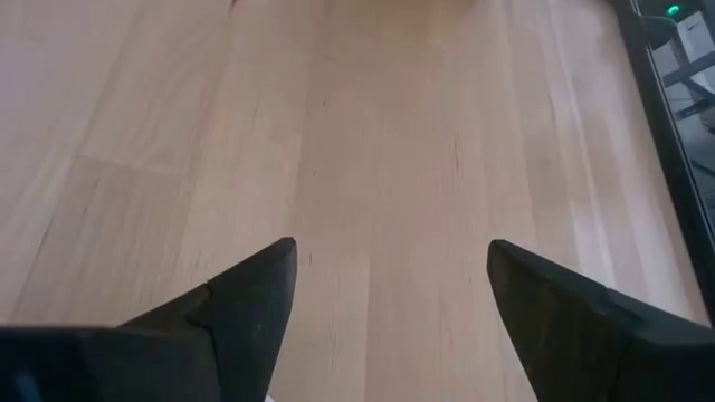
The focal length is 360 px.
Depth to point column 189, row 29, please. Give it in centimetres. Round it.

It's 19 cm away.

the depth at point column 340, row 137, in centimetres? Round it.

Its depth is about 21 cm.

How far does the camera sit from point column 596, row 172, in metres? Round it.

0.34 m or so.

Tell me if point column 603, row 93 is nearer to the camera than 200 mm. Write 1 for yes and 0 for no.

0

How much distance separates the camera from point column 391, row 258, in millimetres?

The camera is 204 mm from point column 391, row 258.

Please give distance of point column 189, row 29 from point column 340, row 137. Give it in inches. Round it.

My estimate is 4 in.

